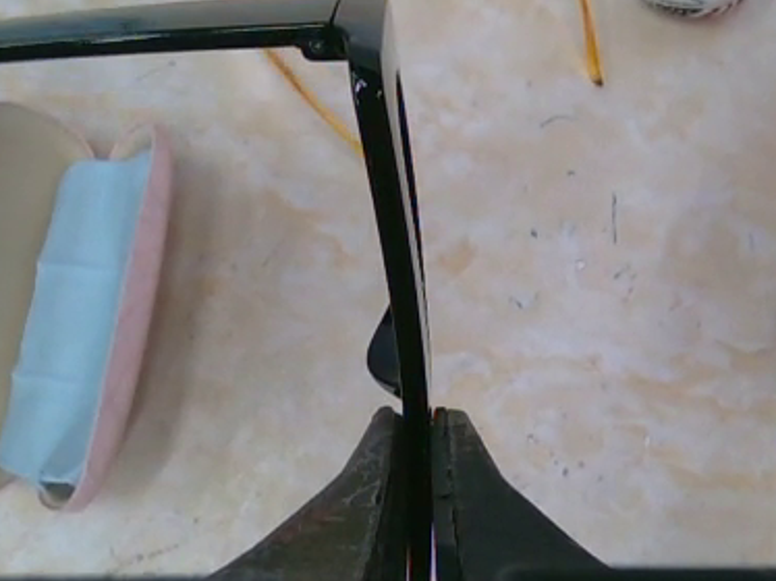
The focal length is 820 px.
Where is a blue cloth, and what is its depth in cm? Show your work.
Position in the image: (92, 225)
Edge pixels: (34, 483), (106, 163)
Apparent size = √((106 - 34)² + (483 - 163)²) = 328 px
Actual size ≈ 13.9 cm
Distance = focal length × actual size / apparent size = 820 × 13.9 / 328 = 34.8 cm
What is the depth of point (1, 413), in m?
0.340
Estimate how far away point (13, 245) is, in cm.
34.2
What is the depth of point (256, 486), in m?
0.346
